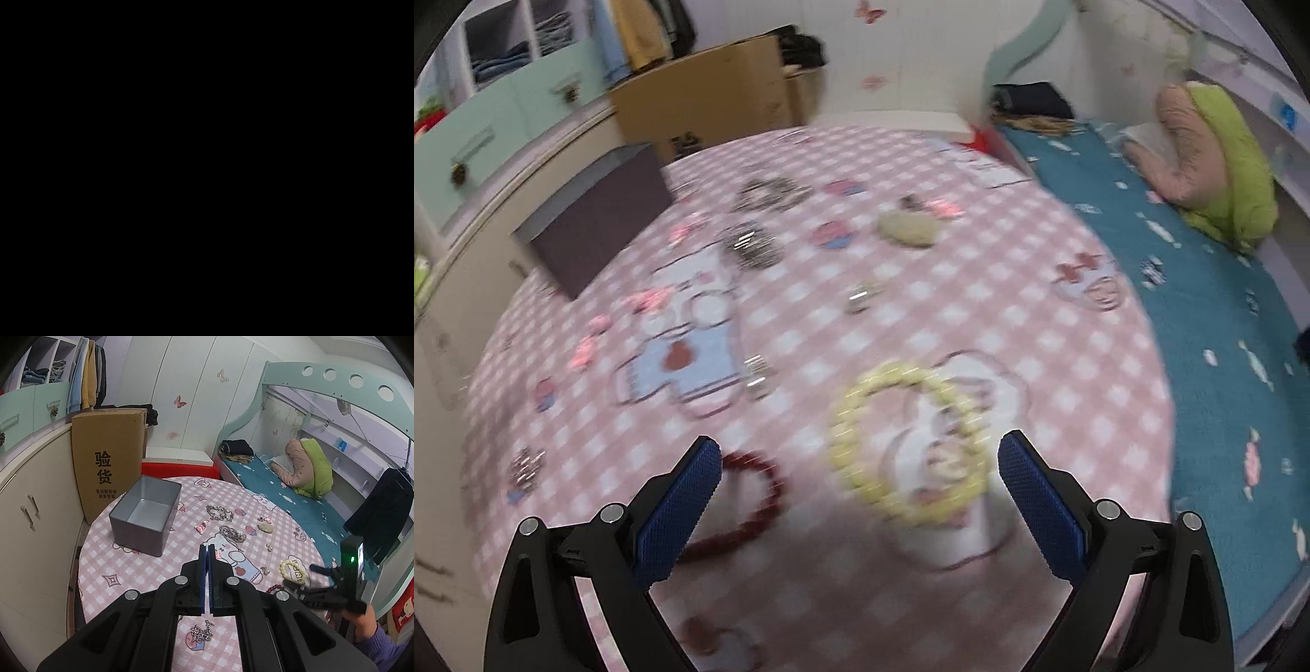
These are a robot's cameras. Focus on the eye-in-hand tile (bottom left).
What's the distance from my viewpoint to the round tabletop @ [155, 568], in centimeters? Return JSON.
Answer:
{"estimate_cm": 24.2}
What's the distance to pixel [132, 569] from the camera position, in centimeters? Return JSON.
Answer:
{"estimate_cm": 22.7}
Compared to pixel [212, 552], how much farther from the lens is pixel [249, 380], in centimeters? Return JSON.
Answer:
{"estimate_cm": 113.0}
